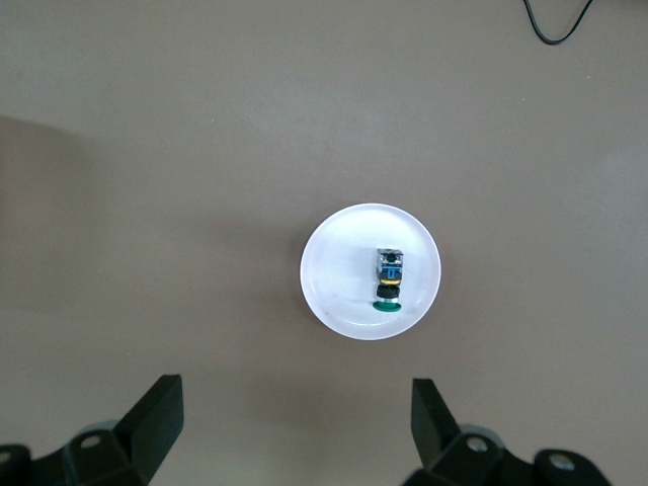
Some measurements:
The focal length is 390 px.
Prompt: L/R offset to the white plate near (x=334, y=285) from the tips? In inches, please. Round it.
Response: Just about 1 in to the right.

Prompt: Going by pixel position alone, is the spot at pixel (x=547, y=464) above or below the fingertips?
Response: In the shot, the spot at pixel (x=547, y=464) is below the fingertips.

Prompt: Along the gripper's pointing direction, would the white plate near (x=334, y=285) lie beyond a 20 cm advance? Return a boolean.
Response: True

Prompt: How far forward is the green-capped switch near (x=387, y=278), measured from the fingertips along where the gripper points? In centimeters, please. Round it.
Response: Roughly 34 cm ahead of the tips.

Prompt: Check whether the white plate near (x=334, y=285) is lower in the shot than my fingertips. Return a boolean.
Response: False.

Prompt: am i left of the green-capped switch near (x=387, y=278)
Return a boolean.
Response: True

